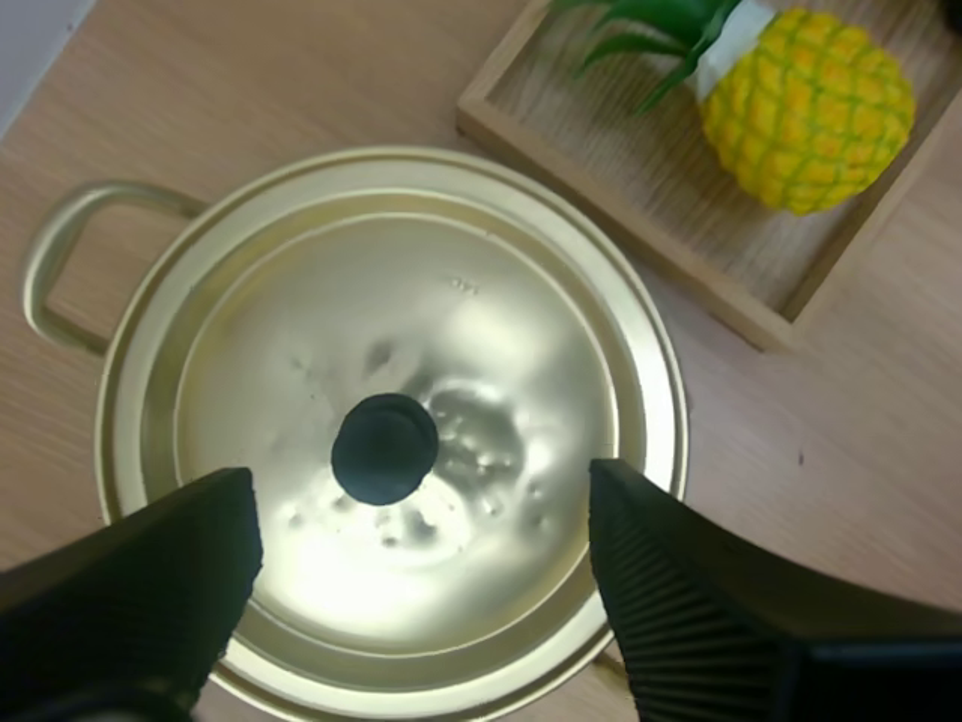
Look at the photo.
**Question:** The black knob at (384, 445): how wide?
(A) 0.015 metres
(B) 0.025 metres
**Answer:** (B) 0.025 metres

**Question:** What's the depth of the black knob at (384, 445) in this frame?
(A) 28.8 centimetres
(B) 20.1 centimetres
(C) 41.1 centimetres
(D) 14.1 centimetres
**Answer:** (D) 14.1 centimetres

